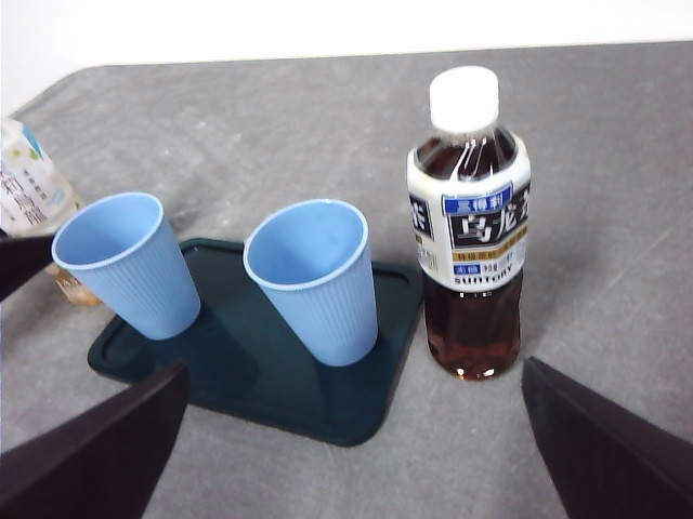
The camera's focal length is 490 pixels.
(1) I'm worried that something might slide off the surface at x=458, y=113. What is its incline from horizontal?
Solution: 63 deg.
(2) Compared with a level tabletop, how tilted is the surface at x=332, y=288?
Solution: 86 deg.
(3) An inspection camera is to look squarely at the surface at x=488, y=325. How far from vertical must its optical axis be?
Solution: 88 deg.
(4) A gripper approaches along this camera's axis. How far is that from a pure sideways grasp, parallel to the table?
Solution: 45 deg.
